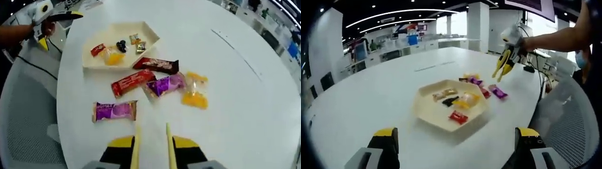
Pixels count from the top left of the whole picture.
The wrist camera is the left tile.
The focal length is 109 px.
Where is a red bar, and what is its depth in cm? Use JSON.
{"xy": [132, 83], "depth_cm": 20.6}
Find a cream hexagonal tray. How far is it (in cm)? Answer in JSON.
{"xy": [121, 45], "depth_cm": 26.0}
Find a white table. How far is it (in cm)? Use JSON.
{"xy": [239, 91], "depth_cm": 21.1}
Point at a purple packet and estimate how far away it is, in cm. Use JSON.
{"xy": [115, 111], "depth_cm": 17.3}
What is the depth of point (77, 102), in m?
0.20
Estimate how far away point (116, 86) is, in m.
0.21
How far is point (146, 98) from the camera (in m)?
0.20
